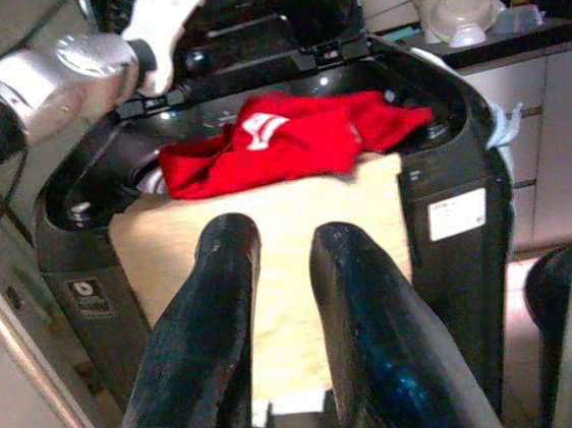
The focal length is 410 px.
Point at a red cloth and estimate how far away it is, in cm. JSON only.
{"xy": [285, 138], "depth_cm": 42.7}
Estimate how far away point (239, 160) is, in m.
0.469
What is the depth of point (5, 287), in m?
0.503
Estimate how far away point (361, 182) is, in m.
0.417
